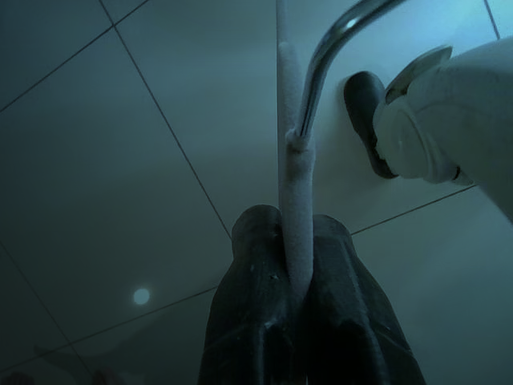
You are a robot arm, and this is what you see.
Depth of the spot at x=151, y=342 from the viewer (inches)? 33.2 in
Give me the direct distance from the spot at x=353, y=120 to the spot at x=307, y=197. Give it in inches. 21.6 in
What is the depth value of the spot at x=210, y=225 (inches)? 27.6 in
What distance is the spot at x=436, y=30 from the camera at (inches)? 21.1 in
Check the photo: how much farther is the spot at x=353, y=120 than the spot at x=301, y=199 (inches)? 20.0 in
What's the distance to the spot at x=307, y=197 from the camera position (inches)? 2.8 in
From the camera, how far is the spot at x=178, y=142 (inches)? 26.0 in
